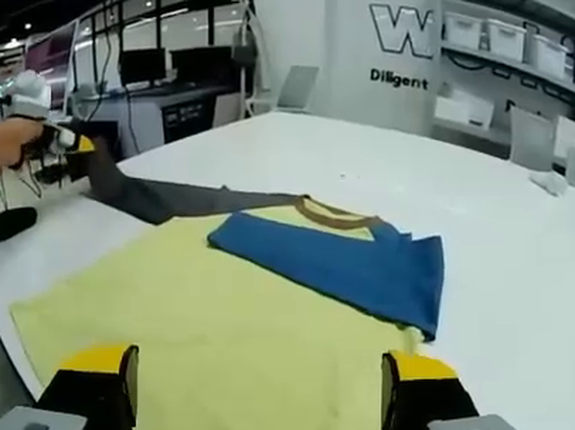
I want to know how far point [183, 410] is from the camera. In m, please. Answer: approx. 0.18 meters
please estimate depth for point [88, 44]
In m, please. Answer: approx. 4.15 meters
I want to know how far point [2, 163] is from the camera. In m, please. Answer: approx. 0.25 meters
camera to point [274, 61] distance pls
In m, please. Answer: approx. 2.46 meters
